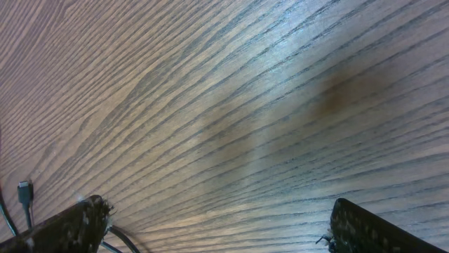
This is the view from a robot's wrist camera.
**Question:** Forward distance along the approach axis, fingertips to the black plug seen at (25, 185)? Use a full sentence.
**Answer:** The remaining forward travel before the fingers are even with the black plug seen at (25, 185) is 5.7 inches.

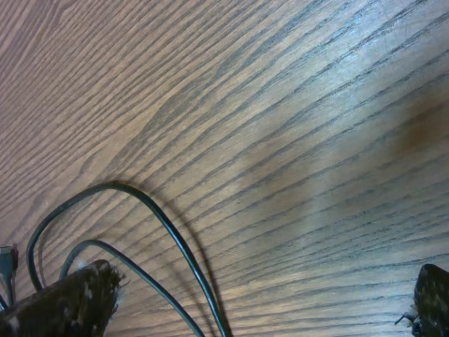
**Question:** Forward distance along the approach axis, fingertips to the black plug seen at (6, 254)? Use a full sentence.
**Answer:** The remaining forward travel before the fingers are even with the black plug seen at (6, 254) is 5.7 inches.

